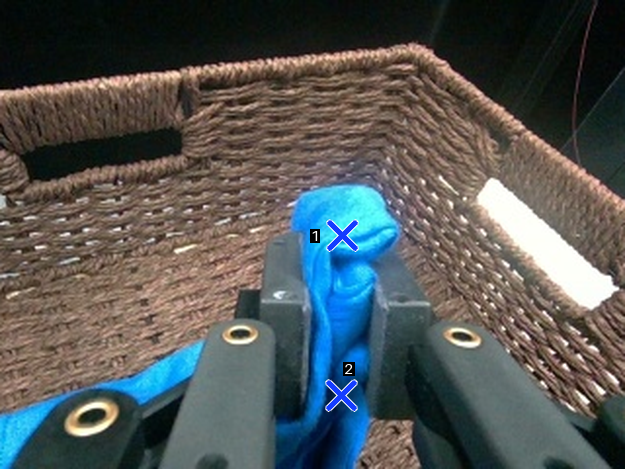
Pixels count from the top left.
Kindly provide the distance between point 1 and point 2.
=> 3.3 centimetres
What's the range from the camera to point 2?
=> 8.7 centimetres
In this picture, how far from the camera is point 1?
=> 8.8 centimetres
